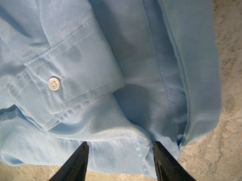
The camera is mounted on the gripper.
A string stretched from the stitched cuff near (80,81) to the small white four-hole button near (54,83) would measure 2.6 cm.
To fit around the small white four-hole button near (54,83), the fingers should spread 1.2 cm.
